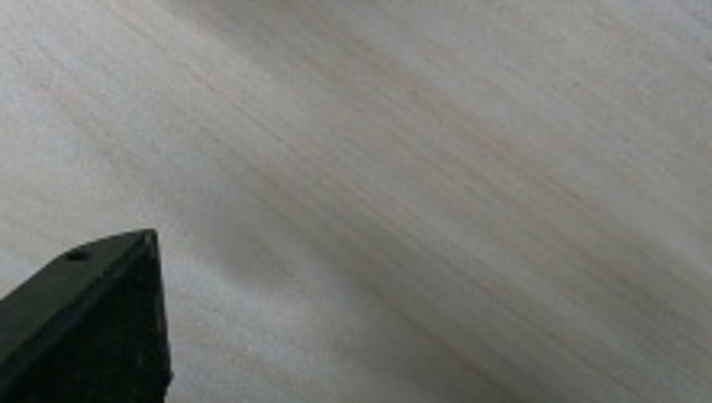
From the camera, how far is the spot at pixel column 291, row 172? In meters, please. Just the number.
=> 0.124
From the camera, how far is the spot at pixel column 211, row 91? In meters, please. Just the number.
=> 0.123
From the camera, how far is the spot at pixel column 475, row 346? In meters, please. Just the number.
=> 0.126
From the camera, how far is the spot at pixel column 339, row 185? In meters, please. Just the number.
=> 0.124
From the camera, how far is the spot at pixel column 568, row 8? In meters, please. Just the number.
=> 0.114
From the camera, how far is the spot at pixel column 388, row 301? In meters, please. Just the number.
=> 0.126
